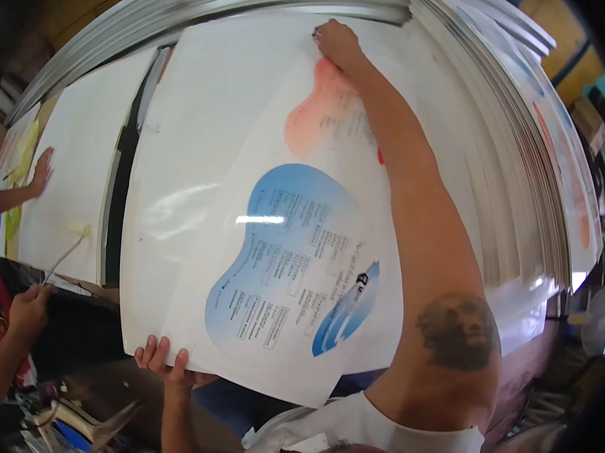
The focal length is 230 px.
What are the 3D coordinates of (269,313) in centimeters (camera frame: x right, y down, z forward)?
(-4.3, 12.1, 30.4)

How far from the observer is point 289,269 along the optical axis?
31.9 centimetres

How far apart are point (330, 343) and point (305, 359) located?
0.139 feet

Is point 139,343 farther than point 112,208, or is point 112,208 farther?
point 112,208

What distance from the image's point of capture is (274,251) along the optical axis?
1.061ft

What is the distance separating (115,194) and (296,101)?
16.99 inches

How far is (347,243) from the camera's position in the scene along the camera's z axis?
331mm

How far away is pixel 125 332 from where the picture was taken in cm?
27.7

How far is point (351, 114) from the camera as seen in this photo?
0.37 m

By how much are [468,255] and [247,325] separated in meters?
0.29

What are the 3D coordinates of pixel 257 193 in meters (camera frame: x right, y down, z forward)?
(-0.066, -0.048, 0.336)

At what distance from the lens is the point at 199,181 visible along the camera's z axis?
1.085 ft

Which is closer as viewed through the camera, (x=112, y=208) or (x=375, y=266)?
(x=375, y=266)

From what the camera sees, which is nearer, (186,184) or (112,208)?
(186,184)

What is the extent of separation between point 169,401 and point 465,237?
0.54 m

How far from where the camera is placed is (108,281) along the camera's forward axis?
14.07 inches

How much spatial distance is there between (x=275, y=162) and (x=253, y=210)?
8.3cm

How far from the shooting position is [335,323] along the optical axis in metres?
0.31

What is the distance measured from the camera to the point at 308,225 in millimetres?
332

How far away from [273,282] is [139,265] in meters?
0.22

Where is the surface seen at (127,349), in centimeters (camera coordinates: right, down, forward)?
(-29.2, 21.8, 27.1)
